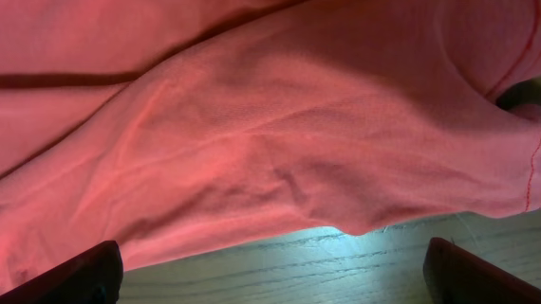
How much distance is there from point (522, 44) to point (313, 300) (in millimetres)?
196

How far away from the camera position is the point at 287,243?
0.696 ft

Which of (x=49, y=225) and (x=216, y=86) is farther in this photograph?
(x=49, y=225)

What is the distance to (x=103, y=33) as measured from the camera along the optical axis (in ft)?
0.619

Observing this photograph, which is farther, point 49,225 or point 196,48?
point 49,225

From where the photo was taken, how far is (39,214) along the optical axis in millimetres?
253

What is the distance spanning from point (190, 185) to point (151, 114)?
5.5cm

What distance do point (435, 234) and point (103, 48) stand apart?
9.25 inches

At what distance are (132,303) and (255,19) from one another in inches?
10.17

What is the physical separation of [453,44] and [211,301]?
0.787 ft

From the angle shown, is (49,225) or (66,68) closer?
(66,68)

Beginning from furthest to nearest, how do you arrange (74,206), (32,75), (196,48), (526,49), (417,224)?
(74,206), (32,75), (417,224), (196,48), (526,49)

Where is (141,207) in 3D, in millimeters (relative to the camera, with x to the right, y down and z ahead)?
(-95, 41, 227)

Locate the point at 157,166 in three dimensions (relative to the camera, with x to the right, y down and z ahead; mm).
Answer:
(-74, 9, 201)

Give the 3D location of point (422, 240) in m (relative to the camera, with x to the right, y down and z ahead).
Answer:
(0.094, 0.055, 0.189)

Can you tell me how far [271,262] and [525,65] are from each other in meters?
0.183

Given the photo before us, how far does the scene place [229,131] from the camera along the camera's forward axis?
0.535 ft

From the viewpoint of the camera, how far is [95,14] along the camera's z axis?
18.6 cm

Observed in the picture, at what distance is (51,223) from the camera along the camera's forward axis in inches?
10.03

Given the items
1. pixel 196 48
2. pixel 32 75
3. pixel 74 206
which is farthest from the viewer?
pixel 74 206

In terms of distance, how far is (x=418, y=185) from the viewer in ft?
0.555

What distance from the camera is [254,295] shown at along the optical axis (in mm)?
235

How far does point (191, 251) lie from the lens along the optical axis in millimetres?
228
